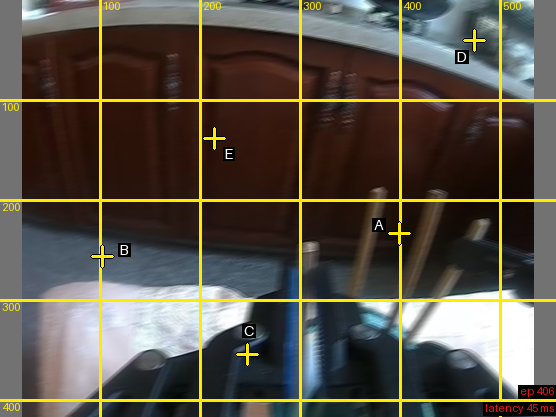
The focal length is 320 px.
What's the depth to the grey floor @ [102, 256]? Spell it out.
one hundred centimetres
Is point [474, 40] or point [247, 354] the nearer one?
point [247, 354]
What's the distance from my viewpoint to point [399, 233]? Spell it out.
one hundred four centimetres
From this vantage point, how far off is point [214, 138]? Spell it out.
eighty-two centimetres
